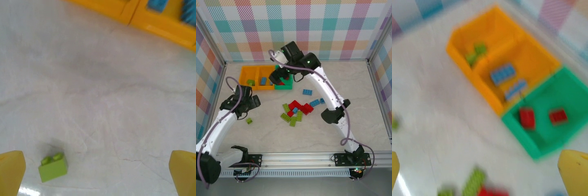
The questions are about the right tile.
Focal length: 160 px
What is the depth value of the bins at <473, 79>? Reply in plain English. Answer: Around 15.8 inches.
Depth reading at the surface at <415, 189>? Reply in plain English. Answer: About 13.6 inches from the camera.
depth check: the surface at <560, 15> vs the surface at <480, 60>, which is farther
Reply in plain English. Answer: The surface at <560, 15> is farther.
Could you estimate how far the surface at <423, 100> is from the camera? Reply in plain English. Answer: Maybe 16.5 inches.
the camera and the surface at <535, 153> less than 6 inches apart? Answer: Nope.
